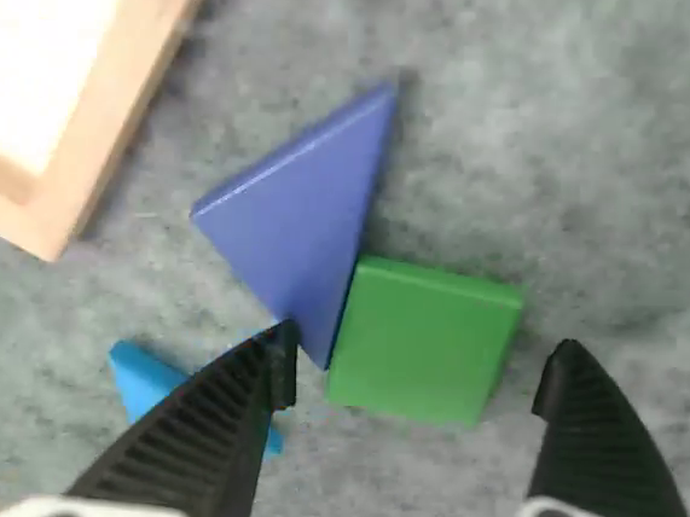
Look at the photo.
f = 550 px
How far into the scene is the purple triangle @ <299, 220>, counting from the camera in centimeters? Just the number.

10.3

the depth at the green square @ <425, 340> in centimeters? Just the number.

11.2

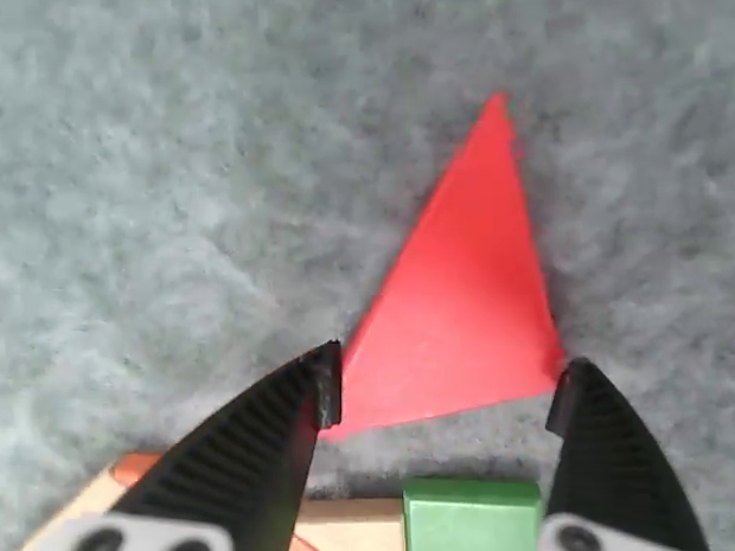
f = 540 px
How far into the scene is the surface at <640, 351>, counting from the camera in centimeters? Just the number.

12.5

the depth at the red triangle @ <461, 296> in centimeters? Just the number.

11.8

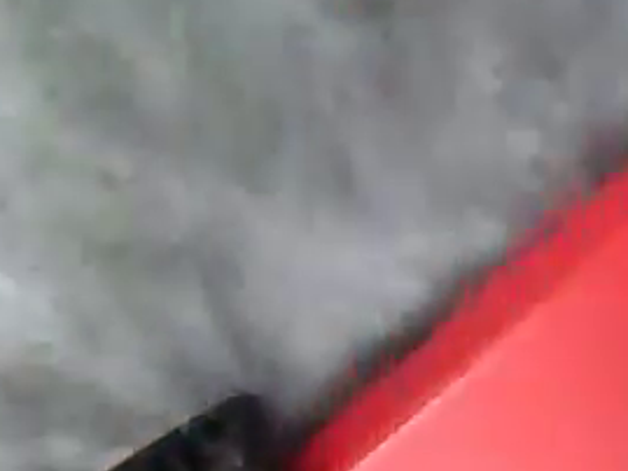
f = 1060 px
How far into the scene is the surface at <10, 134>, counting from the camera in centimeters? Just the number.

9.6

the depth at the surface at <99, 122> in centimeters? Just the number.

9.5

